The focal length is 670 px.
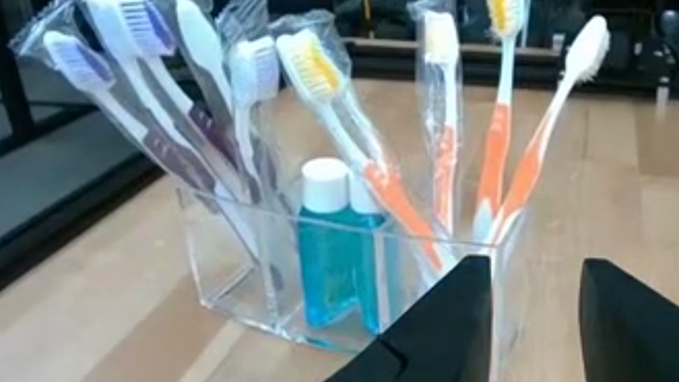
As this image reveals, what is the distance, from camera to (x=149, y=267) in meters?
0.459

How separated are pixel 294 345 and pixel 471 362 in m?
0.310

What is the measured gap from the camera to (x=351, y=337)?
37.4 centimetres

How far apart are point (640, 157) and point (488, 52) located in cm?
30.2

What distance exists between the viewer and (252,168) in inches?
13.57

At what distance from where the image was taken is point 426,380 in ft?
0.214

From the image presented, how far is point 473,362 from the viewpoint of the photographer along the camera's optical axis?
76 millimetres

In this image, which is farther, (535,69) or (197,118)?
(535,69)

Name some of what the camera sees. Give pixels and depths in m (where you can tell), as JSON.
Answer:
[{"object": "blue bottle", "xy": [333, 257], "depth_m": 0.347}, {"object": "toothbrushing station", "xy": [250, 283]}]

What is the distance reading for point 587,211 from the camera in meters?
0.474

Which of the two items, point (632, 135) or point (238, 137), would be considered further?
point (632, 135)

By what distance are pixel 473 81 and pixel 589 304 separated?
0.692 m

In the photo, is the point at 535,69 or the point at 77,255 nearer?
the point at 77,255

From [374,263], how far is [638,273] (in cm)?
18.2

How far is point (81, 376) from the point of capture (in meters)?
0.370

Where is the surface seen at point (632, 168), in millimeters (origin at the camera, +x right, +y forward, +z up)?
(247, 531, 19)

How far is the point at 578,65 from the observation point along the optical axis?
341mm

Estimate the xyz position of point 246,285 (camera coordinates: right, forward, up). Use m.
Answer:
(-0.053, 0.423, -0.057)
